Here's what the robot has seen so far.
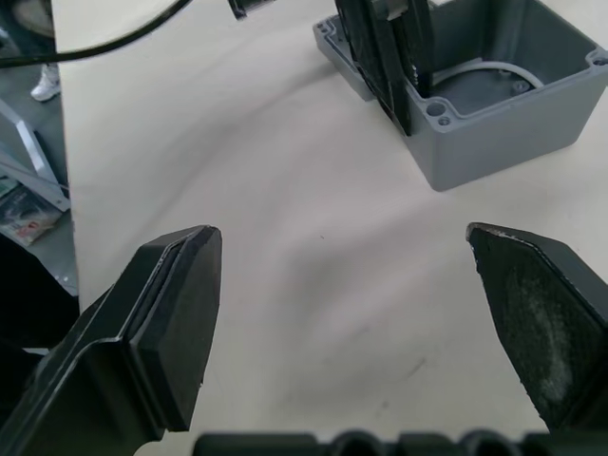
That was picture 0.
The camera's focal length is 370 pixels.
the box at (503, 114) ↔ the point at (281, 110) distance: 13 centimetres
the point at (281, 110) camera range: 23 centimetres
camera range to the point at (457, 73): 20 centimetres
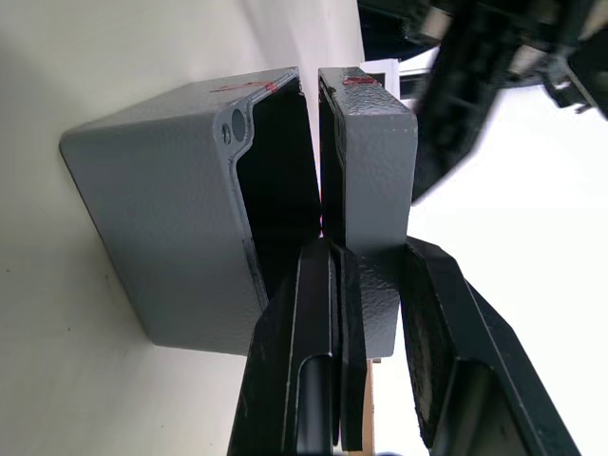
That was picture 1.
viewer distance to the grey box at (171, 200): 8 centimetres
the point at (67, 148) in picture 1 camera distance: 8 centimetres
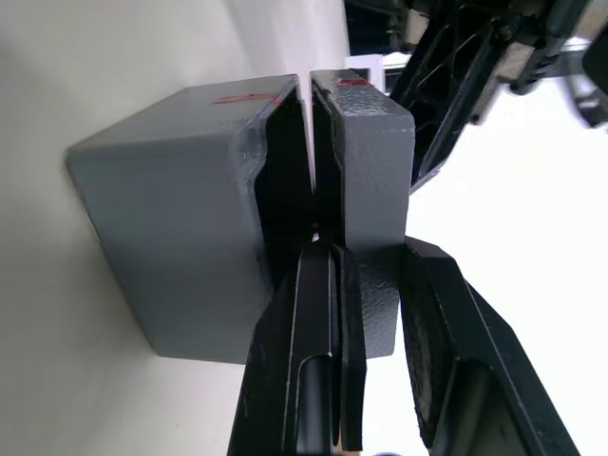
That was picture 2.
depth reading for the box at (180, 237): 9 centimetres
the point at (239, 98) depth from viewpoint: 11 centimetres
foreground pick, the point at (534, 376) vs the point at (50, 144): The point at (534, 376)
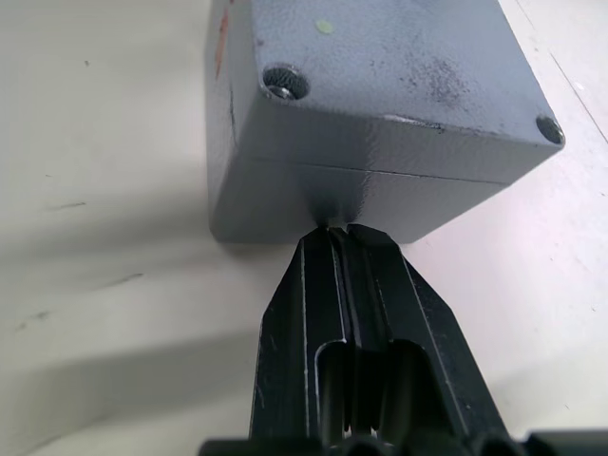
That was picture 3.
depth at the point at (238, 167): 7 centimetres
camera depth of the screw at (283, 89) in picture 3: 6 centimetres
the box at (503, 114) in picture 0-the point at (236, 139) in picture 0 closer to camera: The box at (503, 114) in picture 0
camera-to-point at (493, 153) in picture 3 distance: 8 centimetres
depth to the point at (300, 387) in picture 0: 14 centimetres
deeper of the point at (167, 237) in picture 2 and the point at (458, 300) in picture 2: The point at (167, 237) in picture 2
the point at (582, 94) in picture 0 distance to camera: 14 centimetres
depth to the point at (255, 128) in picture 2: 9 centimetres
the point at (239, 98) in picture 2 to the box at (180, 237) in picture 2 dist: 5 centimetres
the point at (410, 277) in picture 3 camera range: 7 centimetres
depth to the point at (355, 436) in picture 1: 6 centimetres
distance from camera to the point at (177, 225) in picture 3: 10 centimetres
